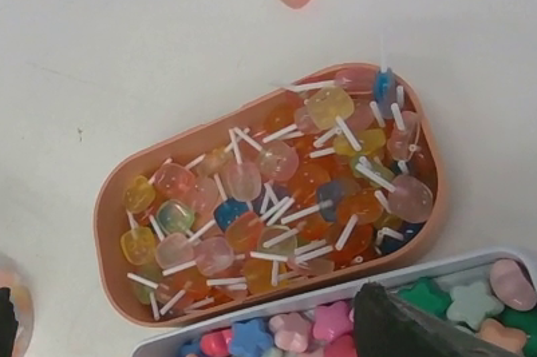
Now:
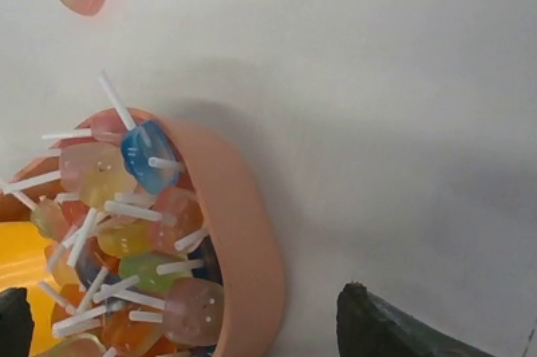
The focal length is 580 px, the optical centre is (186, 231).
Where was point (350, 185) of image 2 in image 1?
[515, 139]
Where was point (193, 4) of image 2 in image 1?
[394, 11]
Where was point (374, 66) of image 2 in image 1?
out of view
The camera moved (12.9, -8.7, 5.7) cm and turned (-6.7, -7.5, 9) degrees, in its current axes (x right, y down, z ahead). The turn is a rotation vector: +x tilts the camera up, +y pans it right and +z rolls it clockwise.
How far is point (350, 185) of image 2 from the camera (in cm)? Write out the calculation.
In image 1: (515, 139)
Lens distortion: small
With the camera's turn undone = (515, 139) rotated by (6.7, 7.5, -9) degrees = (610, -8)
Disparity in x = 610 − 350 = 260 px
Pixels from centre = 610 − 186 = 424 px
Depth = (focal length × move right − pixels from centre × move ahead) / disparity = (580 × 12.9 − 424 × 5.7) / 260 = (7482 − 2416.8) / 260 = 5065.2 / 260 = 19.5 cm
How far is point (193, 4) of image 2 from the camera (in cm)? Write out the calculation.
In image 1: (394, 11)
Lens distortion: small
With the camera's turn undone = (394, 11) rotated by (6.7, 7.5, -9) degrees = (452, -126)
Disparity in x = 452 − 193 = 259 px
Pixels from centre = 452 − 186 = 266 px
Depth = (focal length × move right − pixels from centre × move ahead) / disparity = (580 × 12.9 − 266 × 5.7) / 259 = (7482 − 1516.2) / 259 = 5965.8 / 259 = 23.0 cm
